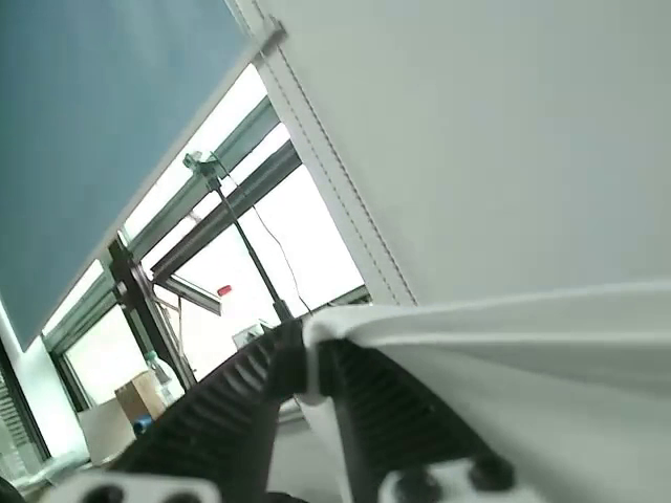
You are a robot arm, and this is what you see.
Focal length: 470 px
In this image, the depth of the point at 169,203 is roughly 1267 millimeters.
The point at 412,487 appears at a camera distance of 73 millimeters.
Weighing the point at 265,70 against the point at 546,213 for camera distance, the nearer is the point at 546,213.
